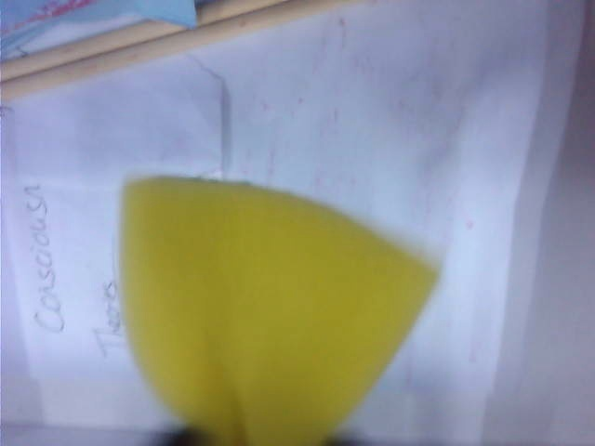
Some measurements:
Measured against the claw, the wooden stick at pixel (209, 16) lies left.
The forward distance from the fingertips along the tool axis to the wooden stick at pixel (209, 16) is 9.7 cm.
